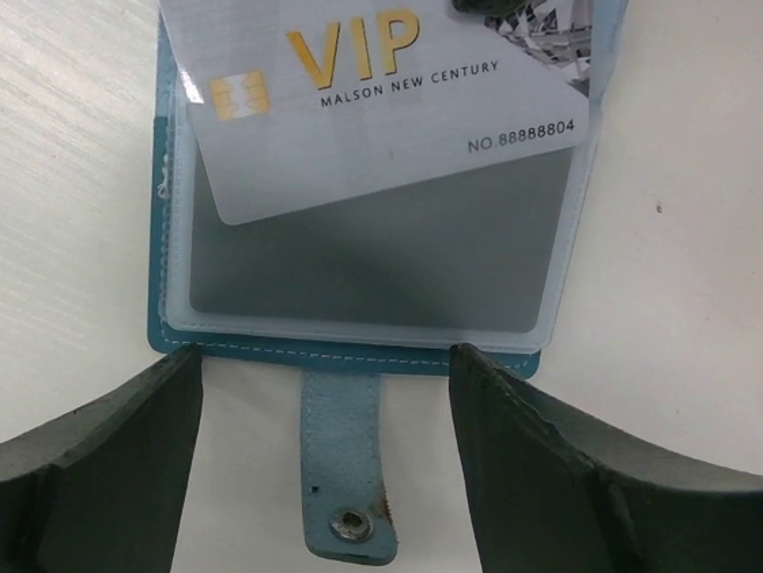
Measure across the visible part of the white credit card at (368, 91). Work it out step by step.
Physical size ≈ 8.8 cm
Opposite edges: (185, 91), (586, 91)
Size in pixels = 586 - 185 = 401 px
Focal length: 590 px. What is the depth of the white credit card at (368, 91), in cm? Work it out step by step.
Depth = focal length * physical size / size in pixels = 590 * 8.8 / 401 = 12.9 cm
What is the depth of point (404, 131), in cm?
12.9
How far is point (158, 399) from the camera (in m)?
0.11
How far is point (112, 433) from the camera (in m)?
0.09
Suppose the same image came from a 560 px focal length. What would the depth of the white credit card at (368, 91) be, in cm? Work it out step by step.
Depth = focal length * physical size / size in pixels = 560 * 8.8 / 401 = 12.3 cm
